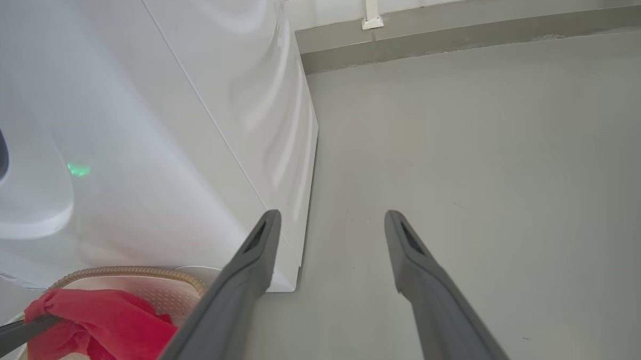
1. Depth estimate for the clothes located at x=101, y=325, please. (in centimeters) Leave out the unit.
29.0
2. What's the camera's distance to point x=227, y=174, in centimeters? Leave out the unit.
25.1
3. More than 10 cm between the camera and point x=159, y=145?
yep
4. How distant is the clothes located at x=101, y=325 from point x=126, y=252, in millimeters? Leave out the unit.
88
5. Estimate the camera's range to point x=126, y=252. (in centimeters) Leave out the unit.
33.5
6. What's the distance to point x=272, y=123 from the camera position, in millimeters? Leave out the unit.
385
